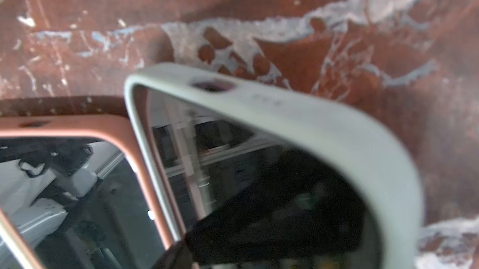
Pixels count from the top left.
Which horizontal and vertical shift centers the end effector on the pink-cased phone at (108,127), in centimetres? 5.0 cm to the left; 4.5 cm up
Approach-axis distance from fingertips to the pink-cased phone at (108,127), please. [centimetres] 0.6 cm
